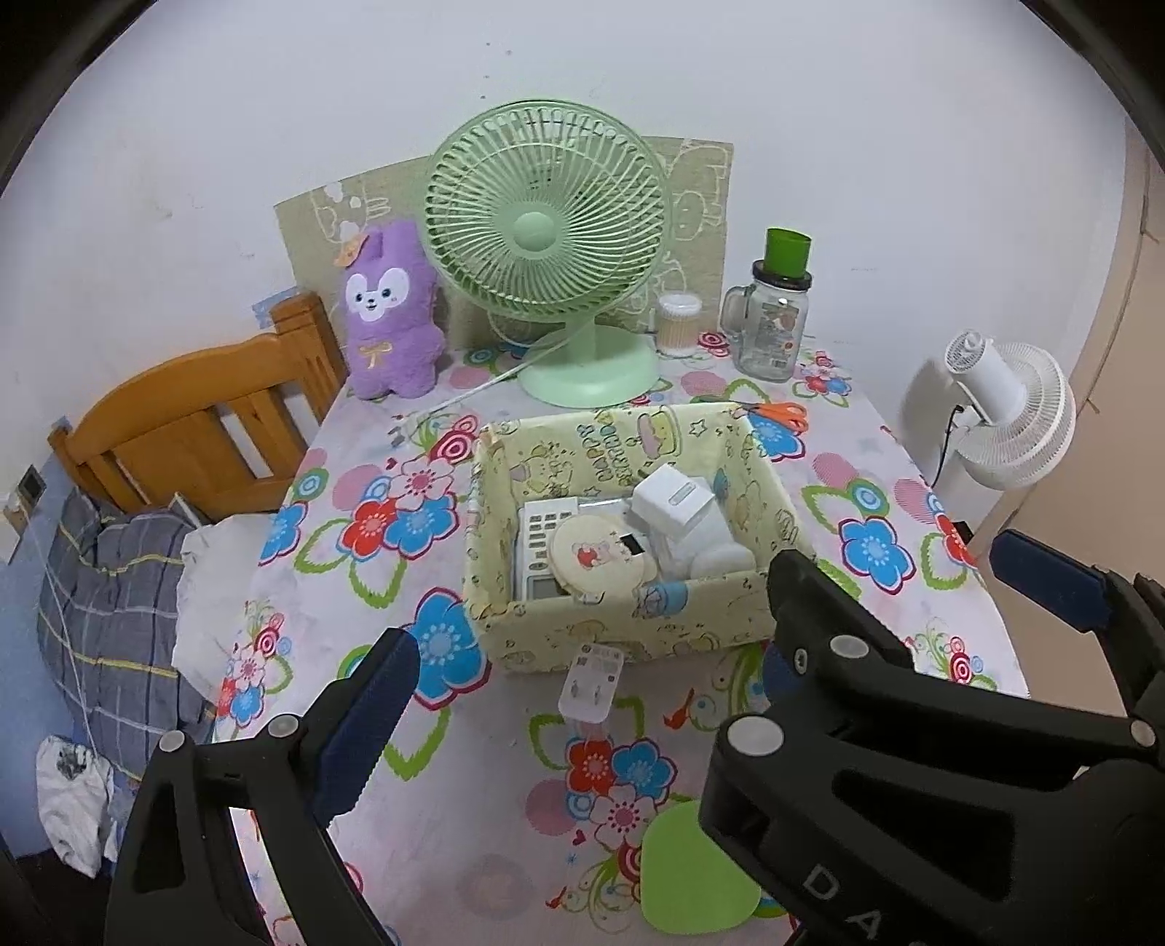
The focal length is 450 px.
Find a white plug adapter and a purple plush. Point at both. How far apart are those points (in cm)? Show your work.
White plug adapter: at (593, 680), depth ~ 23.5 cm
Purple plush: at (390, 313), depth ~ 45.2 cm
Difference in the image plane ~ 39.9 cm
Depth difference = 45.2 - 23.5 = 21.7 cm
Total distance = sqrt(difference in the image plane**2 + depth difference**2) = sqrt(39.9**2 + 21.7**2) = 45.4 cm
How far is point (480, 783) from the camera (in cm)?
24.1
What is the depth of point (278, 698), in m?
0.27
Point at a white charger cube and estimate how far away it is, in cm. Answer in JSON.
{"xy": [673, 501], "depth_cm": 30.2}
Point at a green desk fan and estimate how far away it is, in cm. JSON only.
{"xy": [554, 248], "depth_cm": 31.2}
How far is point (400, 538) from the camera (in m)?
0.38
